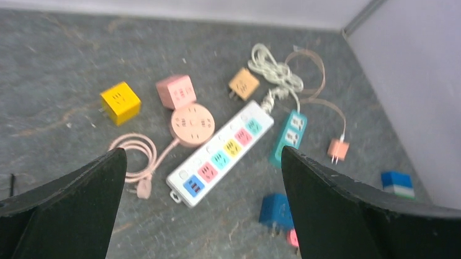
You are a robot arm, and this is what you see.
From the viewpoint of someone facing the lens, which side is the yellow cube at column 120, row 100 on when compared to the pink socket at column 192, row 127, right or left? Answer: right
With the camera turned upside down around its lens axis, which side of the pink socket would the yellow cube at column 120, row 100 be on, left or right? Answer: right
